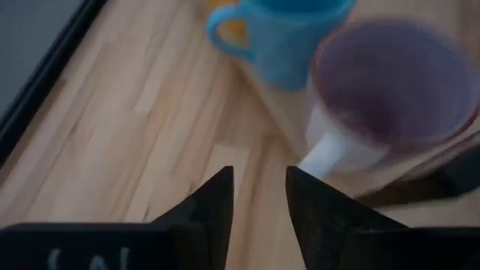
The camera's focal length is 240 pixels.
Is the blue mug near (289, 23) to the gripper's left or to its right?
Right.
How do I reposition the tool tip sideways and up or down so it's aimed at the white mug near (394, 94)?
Right 10.5 centimeters, up 2.4 centimeters.
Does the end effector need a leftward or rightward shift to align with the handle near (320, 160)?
Right.
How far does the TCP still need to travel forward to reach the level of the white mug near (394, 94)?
Roughly 8.6 centimeters.
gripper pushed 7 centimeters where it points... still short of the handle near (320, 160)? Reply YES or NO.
NO.
